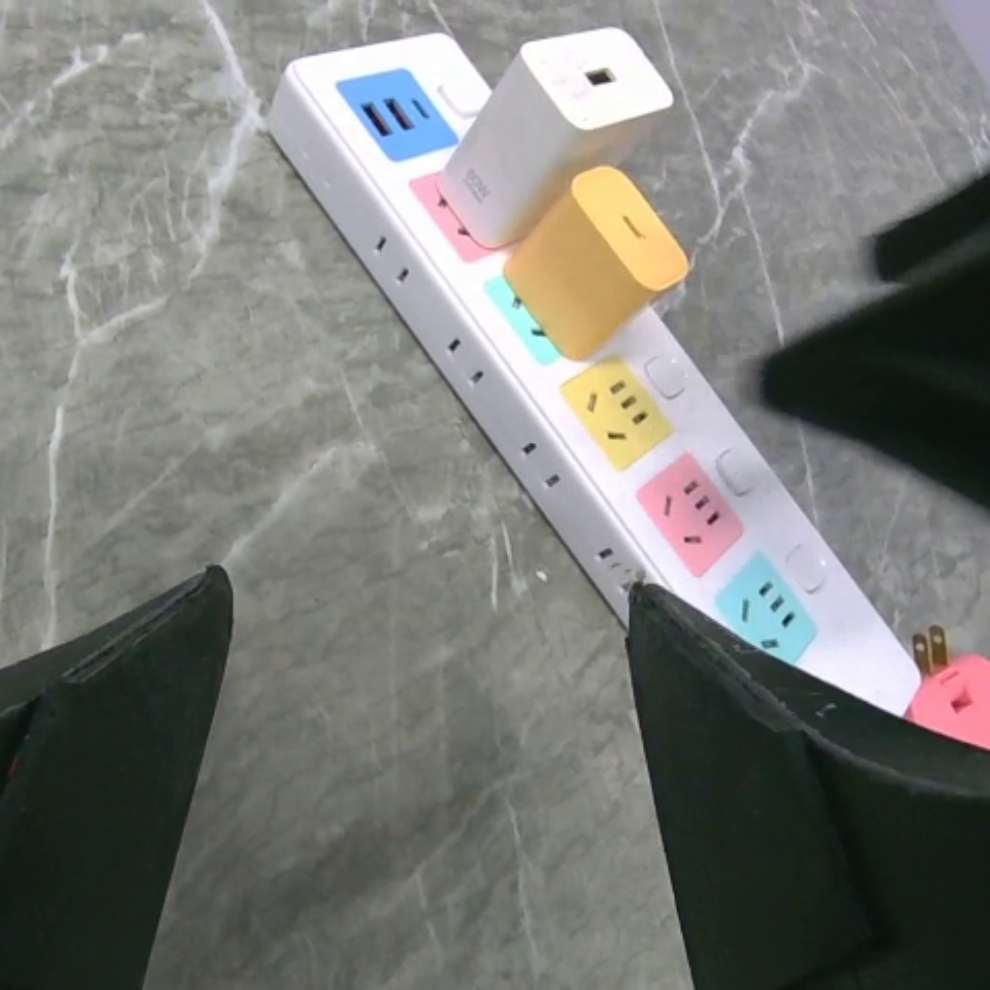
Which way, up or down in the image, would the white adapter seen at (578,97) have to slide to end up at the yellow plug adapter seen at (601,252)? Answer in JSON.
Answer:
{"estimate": "down"}
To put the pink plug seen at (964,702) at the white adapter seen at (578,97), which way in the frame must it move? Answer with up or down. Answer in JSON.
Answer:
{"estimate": "up"}
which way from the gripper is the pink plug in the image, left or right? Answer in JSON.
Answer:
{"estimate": "right"}
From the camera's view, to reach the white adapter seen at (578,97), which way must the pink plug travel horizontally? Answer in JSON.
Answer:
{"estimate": "left"}
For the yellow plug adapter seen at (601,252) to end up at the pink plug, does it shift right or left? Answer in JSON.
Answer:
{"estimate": "right"}
